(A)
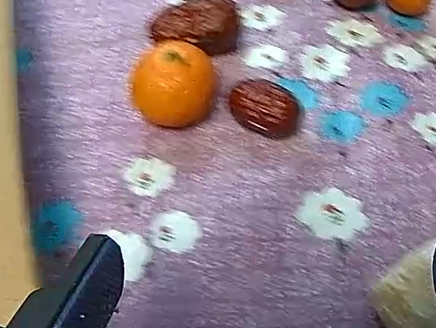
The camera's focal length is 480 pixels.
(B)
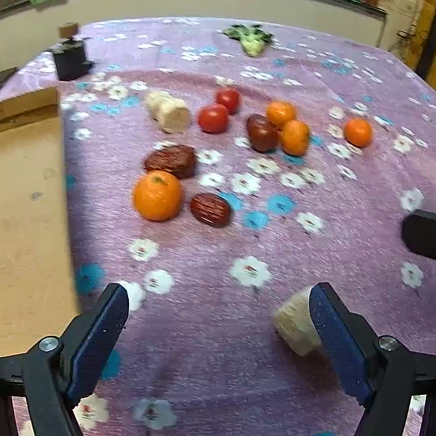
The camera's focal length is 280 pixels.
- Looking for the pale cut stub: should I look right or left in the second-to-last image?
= right
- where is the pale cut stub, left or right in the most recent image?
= right
